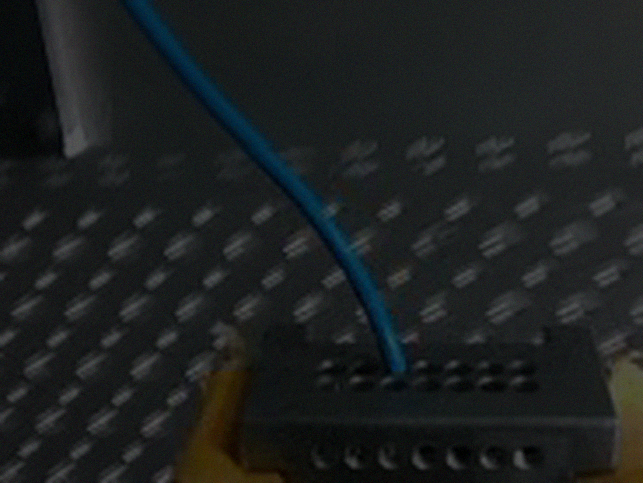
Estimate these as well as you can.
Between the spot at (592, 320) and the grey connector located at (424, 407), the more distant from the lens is the spot at (592, 320).
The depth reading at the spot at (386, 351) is five inches.
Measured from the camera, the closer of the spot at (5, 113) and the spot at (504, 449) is the spot at (504, 449).
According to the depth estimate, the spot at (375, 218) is twelve inches from the camera.
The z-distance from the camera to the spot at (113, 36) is twelve inches.
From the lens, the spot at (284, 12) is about twelve inches away.
